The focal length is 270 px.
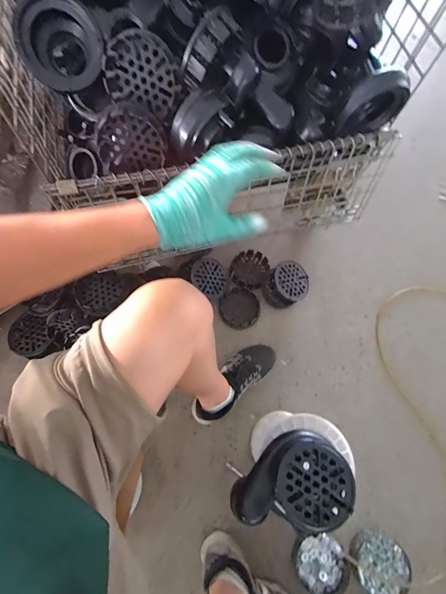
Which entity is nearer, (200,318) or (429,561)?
(200,318)

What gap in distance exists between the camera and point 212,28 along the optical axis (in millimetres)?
426

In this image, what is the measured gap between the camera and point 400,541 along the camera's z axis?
0.673 m

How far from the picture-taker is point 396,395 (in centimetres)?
77.8

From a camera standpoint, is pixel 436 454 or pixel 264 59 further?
pixel 436 454

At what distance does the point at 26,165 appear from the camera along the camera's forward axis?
701mm

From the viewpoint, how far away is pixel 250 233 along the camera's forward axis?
32.5cm

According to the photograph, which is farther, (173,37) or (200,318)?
(173,37)

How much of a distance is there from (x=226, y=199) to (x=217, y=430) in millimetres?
661

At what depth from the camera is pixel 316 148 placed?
59.0cm

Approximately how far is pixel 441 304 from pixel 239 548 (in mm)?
996

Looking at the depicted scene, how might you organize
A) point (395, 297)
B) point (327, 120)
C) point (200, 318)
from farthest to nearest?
point (395, 297)
point (327, 120)
point (200, 318)

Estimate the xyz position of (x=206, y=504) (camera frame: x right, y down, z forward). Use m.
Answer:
(-0.044, 0.545, 0.706)

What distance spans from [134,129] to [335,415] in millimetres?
880

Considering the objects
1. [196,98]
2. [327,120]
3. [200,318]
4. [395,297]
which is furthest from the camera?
[395,297]

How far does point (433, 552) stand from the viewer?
66.4 centimetres

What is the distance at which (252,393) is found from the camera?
80.4 cm

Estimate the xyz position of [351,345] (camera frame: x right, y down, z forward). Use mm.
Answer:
(410, 154, 857)

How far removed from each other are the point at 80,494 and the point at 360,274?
95.1cm

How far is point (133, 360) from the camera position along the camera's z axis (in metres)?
0.368

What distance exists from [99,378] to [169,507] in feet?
1.770

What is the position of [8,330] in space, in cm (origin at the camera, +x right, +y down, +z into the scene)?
(-62.8, 9.8, 78.7)

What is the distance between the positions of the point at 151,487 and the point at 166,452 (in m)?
0.084
